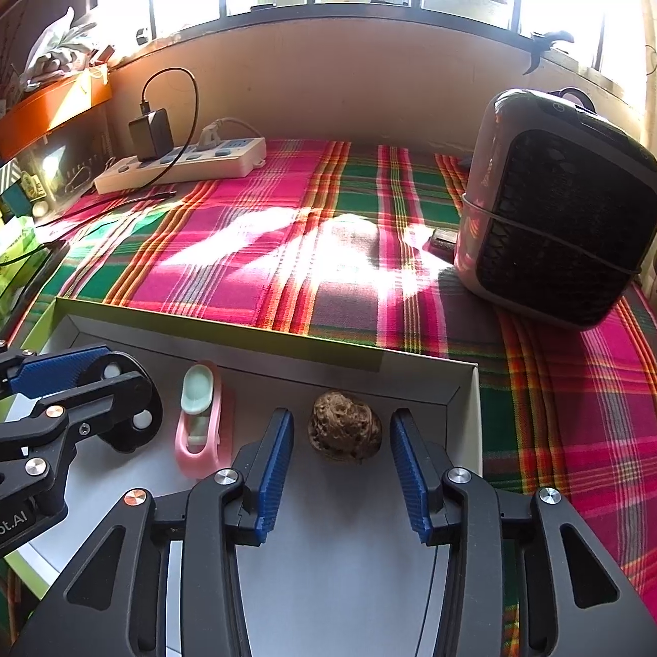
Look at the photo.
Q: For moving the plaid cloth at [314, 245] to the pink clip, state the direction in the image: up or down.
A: Down
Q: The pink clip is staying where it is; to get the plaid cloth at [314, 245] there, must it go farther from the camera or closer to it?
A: Closer
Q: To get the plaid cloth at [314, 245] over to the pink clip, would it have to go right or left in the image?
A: Left
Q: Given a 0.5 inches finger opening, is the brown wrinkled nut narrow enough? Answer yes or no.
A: No
